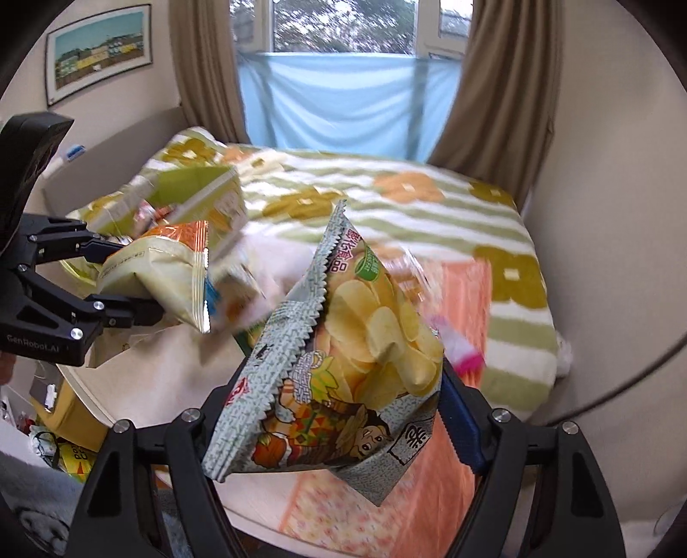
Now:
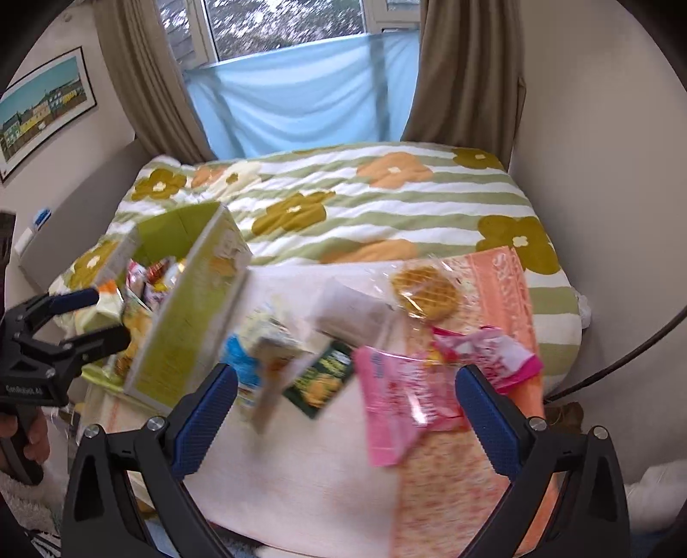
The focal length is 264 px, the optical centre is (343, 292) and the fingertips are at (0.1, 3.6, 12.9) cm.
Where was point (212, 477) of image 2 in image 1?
[147, 393]
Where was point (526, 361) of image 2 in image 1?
[468, 356]
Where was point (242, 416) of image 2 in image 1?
[191, 339]
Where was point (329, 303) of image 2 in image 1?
[298, 268]
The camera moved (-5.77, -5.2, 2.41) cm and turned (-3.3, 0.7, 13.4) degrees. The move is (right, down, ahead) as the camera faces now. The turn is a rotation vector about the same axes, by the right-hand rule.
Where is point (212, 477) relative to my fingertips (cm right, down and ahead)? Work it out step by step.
Same point in image 1: (147, 393)
Lens distortion: too large to triangulate
Depth ≈ 22.8 cm
Right of the camera ≈ -15.7 cm
Down from the camera ≈ 22.0 cm
From the fingertips = (right, down, depth) - fingertips = (-15.7, 22.0, 22.8) - (0.1, 3.6, 12.9) = (-15.8, 18.4, 9.9) cm
Would the fingertips close on that exact spot? no
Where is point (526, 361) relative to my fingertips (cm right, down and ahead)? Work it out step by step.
Same point in image 1: (468, 356)
Lens distortion: too large to triangulate
Depth ≈ 21.9 cm
Right of the camera ≈ 18.9 cm
Down from the camera ≈ 7.1 cm
From the fingertips = (right, down, depth) - fingertips = (18.9, 7.1, 21.9) - (0.1, 3.6, 12.9) = (18.8, 3.5, 9.0) cm
Would the fingertips close on that exact spot? no
